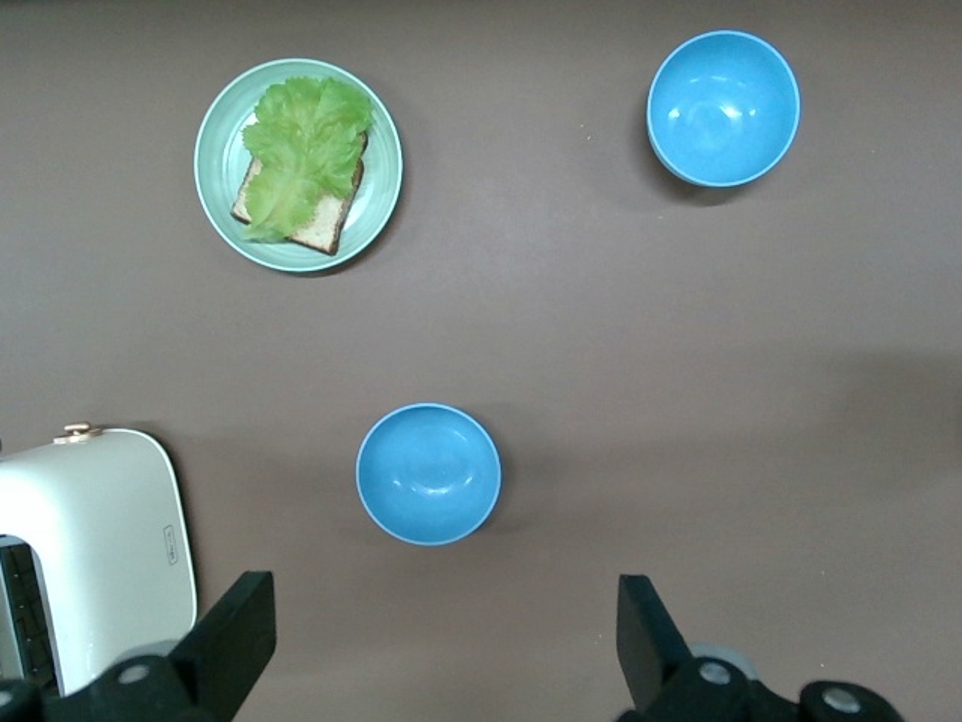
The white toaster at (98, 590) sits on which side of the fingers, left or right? Left!
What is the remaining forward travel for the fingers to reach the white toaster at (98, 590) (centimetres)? 28.5 centimetres.
